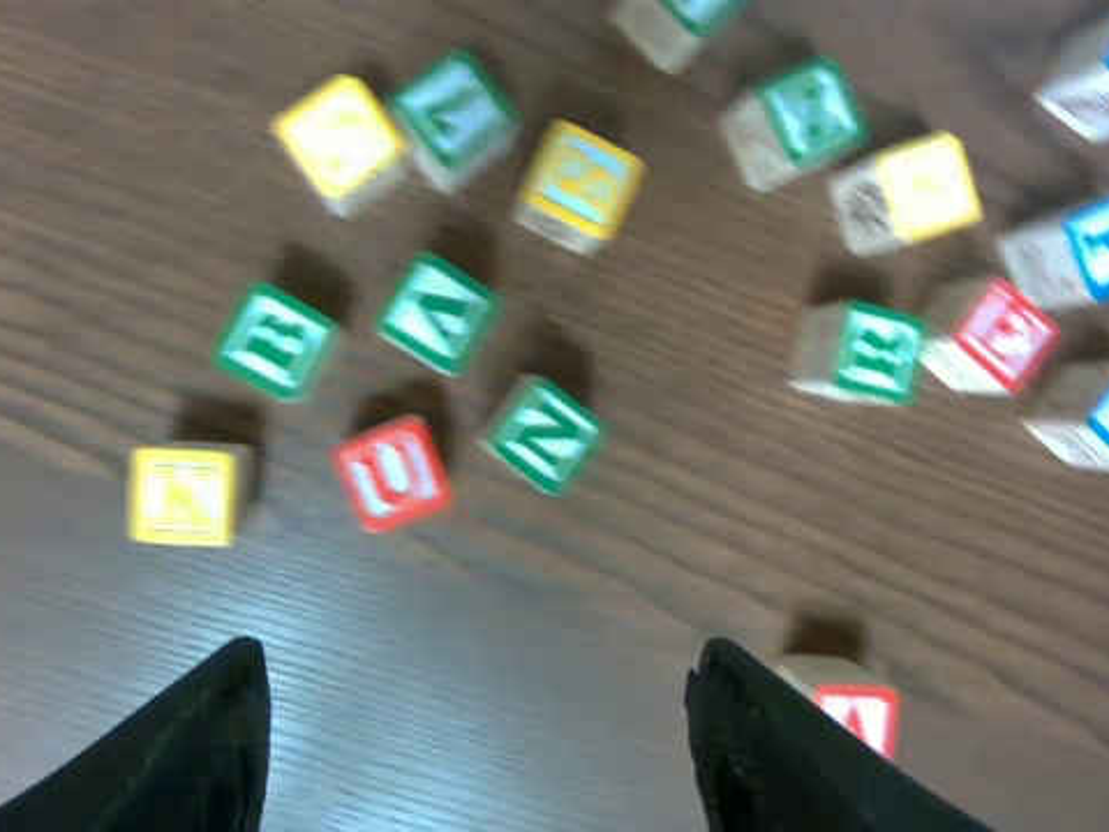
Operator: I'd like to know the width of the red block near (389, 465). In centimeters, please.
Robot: ~3.1 centimeters
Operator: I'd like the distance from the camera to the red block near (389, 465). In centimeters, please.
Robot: ~24.2 centimeters
